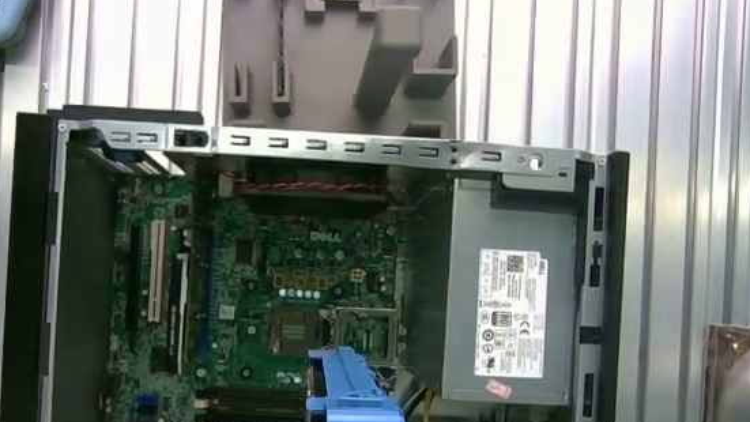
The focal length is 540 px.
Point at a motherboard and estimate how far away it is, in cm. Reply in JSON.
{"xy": [229, 291], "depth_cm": 46.7}
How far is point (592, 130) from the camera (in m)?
0.50
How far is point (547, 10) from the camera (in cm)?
49.7
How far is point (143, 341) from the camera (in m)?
0.46
